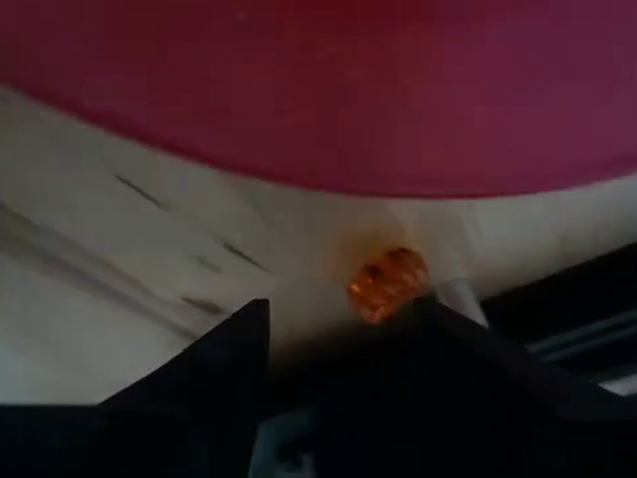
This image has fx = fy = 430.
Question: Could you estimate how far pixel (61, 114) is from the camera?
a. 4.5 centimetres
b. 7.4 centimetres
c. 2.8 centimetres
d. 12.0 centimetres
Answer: b.

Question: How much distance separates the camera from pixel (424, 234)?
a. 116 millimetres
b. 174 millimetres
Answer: a.

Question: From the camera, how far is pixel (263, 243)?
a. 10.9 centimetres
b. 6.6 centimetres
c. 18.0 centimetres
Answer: a.

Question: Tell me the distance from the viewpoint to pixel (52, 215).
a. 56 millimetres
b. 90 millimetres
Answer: b.

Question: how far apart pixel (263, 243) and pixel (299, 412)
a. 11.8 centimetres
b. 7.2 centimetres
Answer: b.

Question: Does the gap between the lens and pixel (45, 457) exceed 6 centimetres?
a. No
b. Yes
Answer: a.

